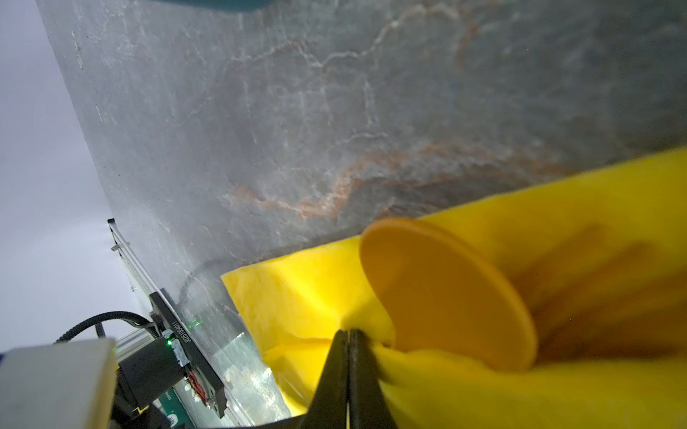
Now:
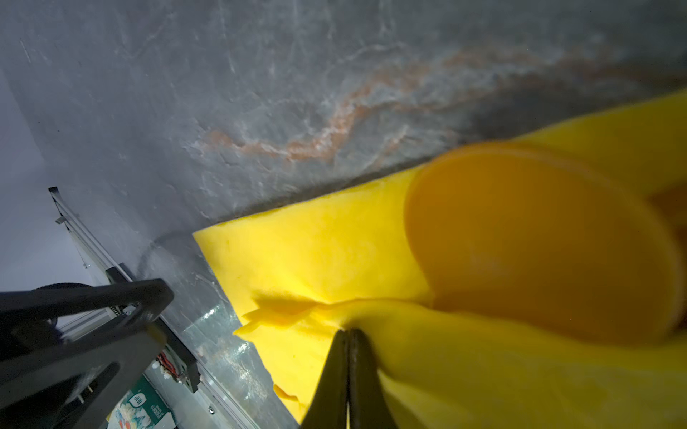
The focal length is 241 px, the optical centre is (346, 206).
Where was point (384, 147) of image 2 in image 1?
[377, 212]
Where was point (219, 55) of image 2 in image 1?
[245, 129]
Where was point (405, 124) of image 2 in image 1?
[392, 195]
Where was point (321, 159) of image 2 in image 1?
[326, 218]
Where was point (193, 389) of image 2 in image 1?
[220, 415]
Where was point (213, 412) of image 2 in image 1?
out of view
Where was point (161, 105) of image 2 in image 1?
[199, 163]
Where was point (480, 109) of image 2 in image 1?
[451, 189]
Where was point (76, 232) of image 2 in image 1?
[127, 258]
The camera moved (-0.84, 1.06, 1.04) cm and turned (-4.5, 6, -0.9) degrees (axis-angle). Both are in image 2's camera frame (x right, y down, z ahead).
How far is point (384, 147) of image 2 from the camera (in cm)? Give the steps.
Match in image 1: (377, 212)
Lens distortion: small
With the camera's turn undone = (377, 212) rotated by (4.5, -6, 0.9) degrees = (352, 193)
Disparity in y = 193 - 147 = 46 px
Pixels from centre = 193 - 206 = -13 px
Depth = (focal length × move down - pixels from centre × move ahead) / disparity = (241 × 1.06 - (-13) × 1.04) / 46 = (255.46 - (-13.52)) / 46 = 268.98 / 46 = 5.8 cm
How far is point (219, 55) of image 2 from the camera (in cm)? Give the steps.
Match in image 1: (245, 129)
Lens distortion: small, but non-square pixels can throw off triangulation
Estimated depth ≈ 8.5 cm
